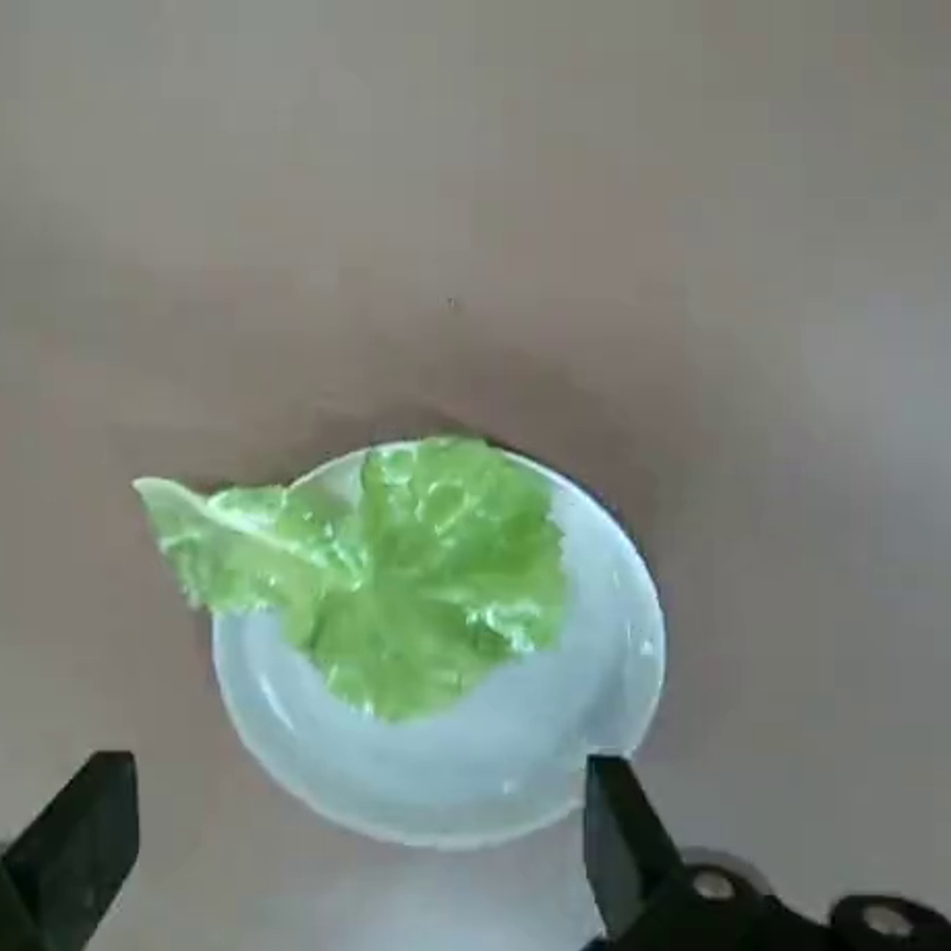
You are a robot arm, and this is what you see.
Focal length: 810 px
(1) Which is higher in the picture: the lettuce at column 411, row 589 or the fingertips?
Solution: the lettuce at column 411, row 589
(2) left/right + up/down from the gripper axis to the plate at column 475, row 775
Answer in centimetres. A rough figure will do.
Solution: right: 3 centimetres, down: 9 centimetres
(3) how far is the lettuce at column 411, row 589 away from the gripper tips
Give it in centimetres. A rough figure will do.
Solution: 17 centimetres
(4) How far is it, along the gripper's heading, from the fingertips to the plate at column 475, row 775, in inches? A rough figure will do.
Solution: 7 inches
